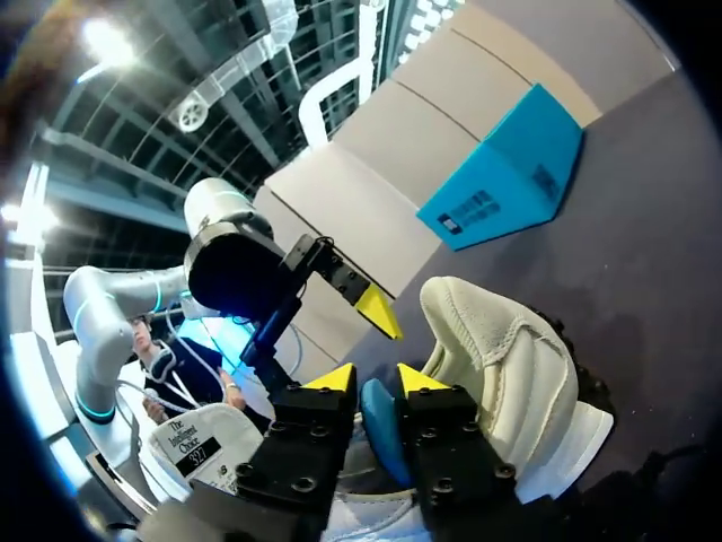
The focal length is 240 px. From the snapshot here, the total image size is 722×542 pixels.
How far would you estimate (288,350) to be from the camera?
69.18 inches

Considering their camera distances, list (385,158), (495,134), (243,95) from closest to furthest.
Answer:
1. (495,134)
2. (385,158)
3. (243,95)

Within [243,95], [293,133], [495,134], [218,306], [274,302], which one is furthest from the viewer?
[293,133]

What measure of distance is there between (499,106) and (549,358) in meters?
2.144

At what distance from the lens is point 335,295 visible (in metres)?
1.614

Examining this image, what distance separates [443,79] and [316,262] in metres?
2.133

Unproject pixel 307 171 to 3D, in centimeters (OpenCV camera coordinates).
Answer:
(-52.2, -80.7, 161.6)

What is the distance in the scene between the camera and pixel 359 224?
1.617 m

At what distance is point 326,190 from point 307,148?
4775 mm

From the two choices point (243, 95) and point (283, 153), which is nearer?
point (243, 95)

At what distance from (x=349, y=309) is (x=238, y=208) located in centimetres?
144.2

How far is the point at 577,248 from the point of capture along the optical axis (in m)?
0.179

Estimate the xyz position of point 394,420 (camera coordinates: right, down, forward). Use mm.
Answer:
(7, 56, 81)

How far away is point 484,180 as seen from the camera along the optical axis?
30.5cm

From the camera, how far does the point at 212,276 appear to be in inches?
5.67

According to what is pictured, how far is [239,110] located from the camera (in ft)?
10.866

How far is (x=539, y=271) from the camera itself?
0.726ft

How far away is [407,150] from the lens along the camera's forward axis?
5.634 feet

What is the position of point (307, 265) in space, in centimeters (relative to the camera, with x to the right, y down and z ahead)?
(-5.5, -0.9, 18.3)

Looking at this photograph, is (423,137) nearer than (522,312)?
No

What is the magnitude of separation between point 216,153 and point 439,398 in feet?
19.279

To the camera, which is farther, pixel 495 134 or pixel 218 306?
pixel 495 134

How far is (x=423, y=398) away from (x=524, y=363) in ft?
0.129
